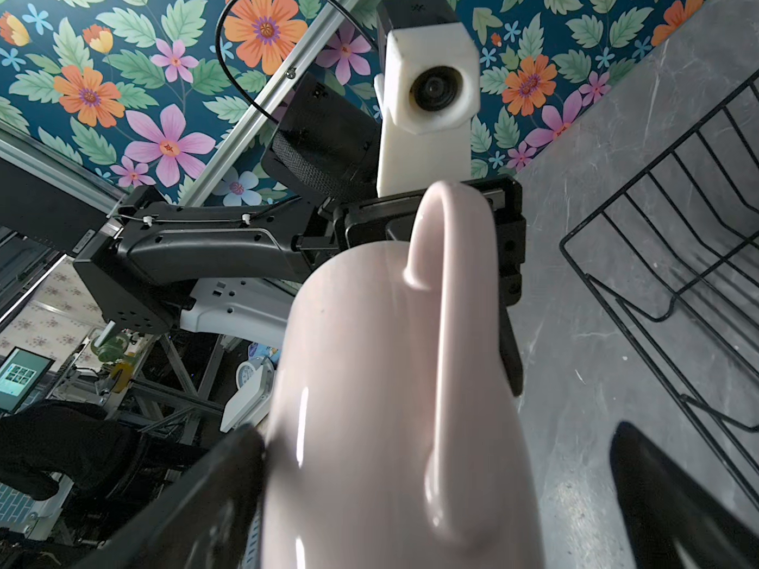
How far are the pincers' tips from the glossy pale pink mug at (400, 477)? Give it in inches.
0.7 inches
